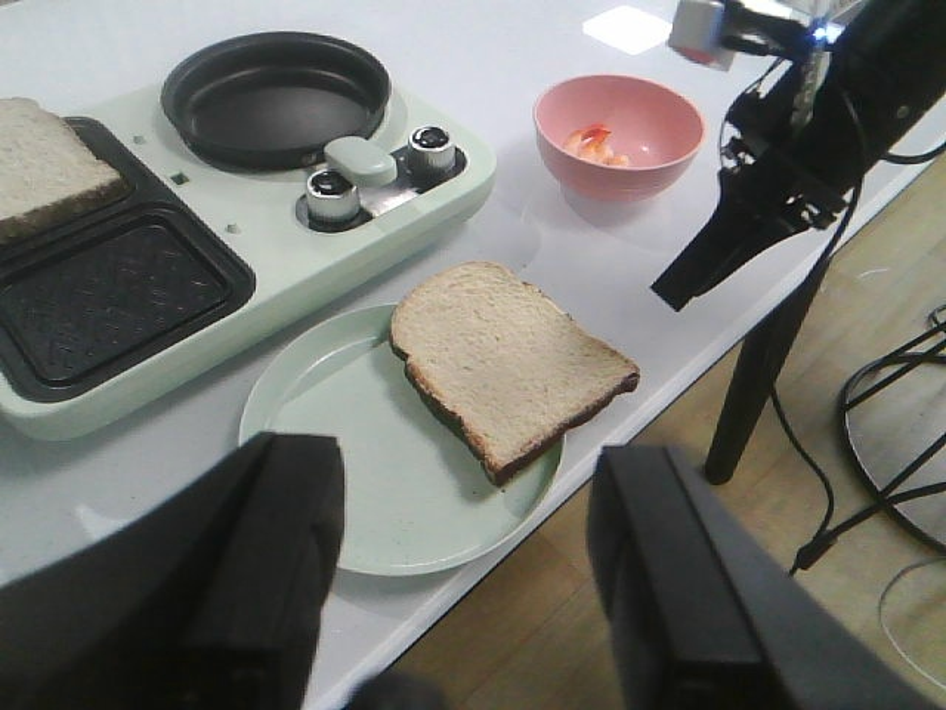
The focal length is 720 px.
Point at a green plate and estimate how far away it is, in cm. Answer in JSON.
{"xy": [424, 511], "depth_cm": 40.1}
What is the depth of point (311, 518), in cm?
9.3
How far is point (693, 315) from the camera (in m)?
0.513
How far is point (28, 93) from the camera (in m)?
0.664
